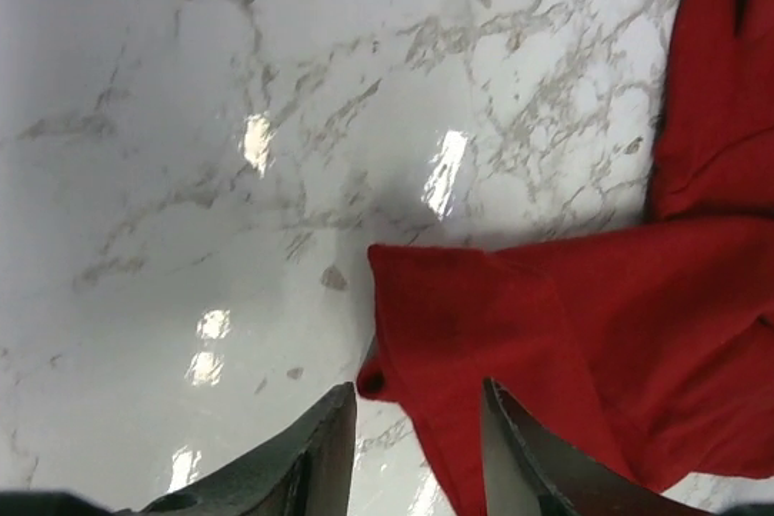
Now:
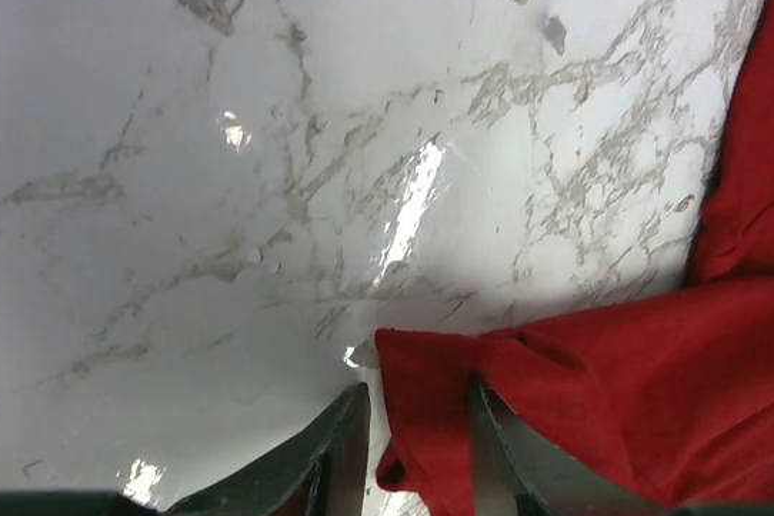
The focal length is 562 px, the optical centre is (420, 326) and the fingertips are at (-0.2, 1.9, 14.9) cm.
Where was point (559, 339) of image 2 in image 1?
[526, 271]
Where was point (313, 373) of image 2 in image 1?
[287, 292]
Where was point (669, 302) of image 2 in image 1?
[634, 237]
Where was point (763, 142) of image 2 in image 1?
[706, 85]
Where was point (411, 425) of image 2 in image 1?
[396, 340]
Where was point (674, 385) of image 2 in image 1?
[638, 317]
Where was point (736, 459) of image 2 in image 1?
[712, 397]
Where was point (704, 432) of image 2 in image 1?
[674, 366]
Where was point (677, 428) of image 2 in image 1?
[644, 360]
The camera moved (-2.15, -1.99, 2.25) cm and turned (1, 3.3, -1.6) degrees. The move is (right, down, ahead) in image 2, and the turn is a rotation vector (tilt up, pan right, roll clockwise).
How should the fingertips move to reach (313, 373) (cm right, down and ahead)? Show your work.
In image 1: (287, 292)
Lens distortion: small
Corrected for the turn = (287, 292) rotated by (-1, -3.3, 1.6) degrees = (253, 297)
Parallax in y = 297 - 373 = -76 px
Pixels from centre = 297 - 326 = -29 px
Depth = (focal length × move down - pixels from centre × move ahead) / parallax = (562 × (-1.99) - (-29) × 2.25) / (-76) = (-1118.38 - (-65.25)) / (-76) = -1053.13 / (-76) = 13.9 cm
Right of the camera = (x - centre x) × depth / focal length = (313 - 420) × 13.9 / 562 = -2.6 cm
Down from the camera = (y - centre y) × depth / focal length = (373 - 326) × 13.9 / 562 = 1.2 cm
From the fingertips = (right, down, depth) - fingertips = (-2.6, 1.2, 13.9) - (-0.2, 1.9, 14.9) = (-2.4, -0.7, -1.0) cm
Between the fingers? maybe
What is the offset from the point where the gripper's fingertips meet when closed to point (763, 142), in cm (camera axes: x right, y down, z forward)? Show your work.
In image 1: (706, 85)
Lens distortion: small
Corrected for the turn = (706, 85) rotated by (-1, -3.3, 1.6) degrees = (671, 110)
Parallax in x = 671 - 763 = -92 px
Pixels from centre = 671 - 420 = 251 px
Depth = (focal length × move right - pixels from centre × move ahead) / parallax = (562 × (-2.15) - 251 × 2.25) / (-92) = (-1208.3 - 564.75) / (-92) = -1773.05 / (-92) = 19.3 cm
Right of the camera = (x - centre x) × depth / focal length = (763 - 420) × 19.3 / 562 = 11.8 cm
Down from the camera = (y - centre y) × depth / focal length = (142 - 326) × 19.3 / 562 = -6.3 cm
From the fingertips = (right, down, depth) - fingertips = (11.8, -6.3, 19.3) - (-0.2, 1.9, 14.9) = (12.0, -8.2, 4.4) cm
Between the fingers? no
